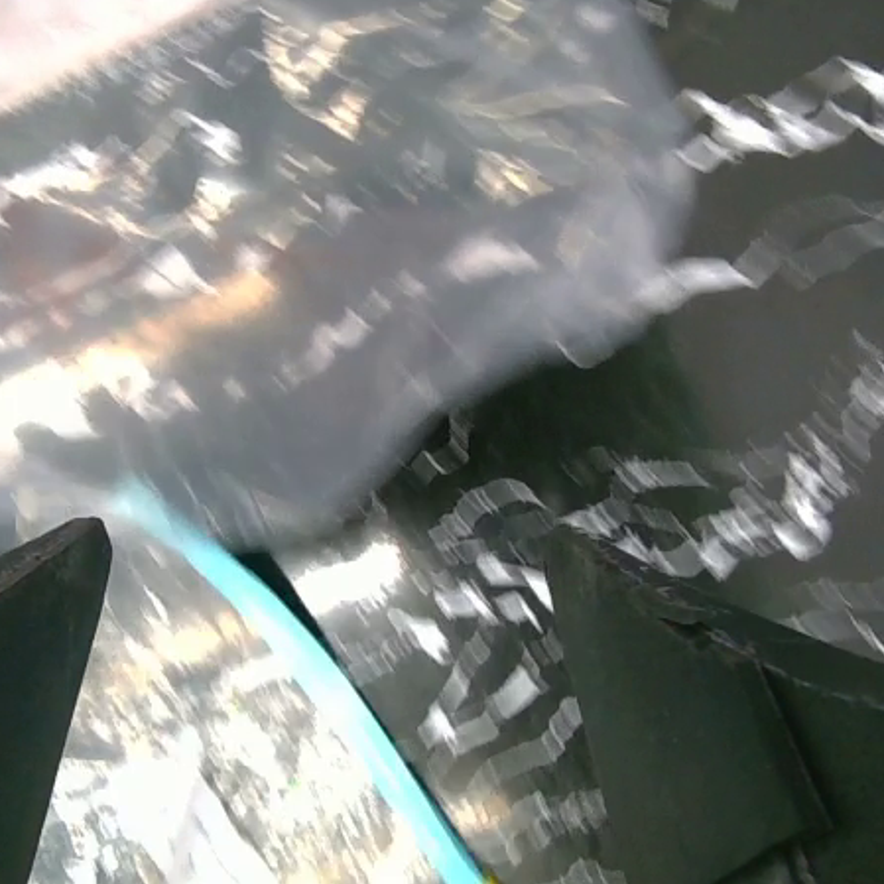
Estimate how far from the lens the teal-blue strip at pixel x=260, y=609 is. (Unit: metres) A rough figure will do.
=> 0.28 m.
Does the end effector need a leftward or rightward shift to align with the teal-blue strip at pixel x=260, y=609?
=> Left.
